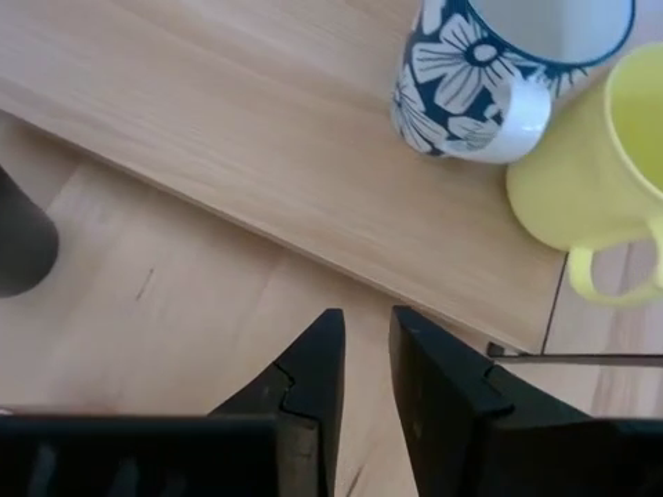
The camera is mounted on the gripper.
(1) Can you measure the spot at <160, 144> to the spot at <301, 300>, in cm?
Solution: 12.4
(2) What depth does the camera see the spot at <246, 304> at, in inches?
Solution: 10.8
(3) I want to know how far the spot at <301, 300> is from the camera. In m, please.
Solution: 0.283
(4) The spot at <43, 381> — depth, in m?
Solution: 0.240
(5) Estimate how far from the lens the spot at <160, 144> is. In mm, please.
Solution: 242
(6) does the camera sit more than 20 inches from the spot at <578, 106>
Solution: no
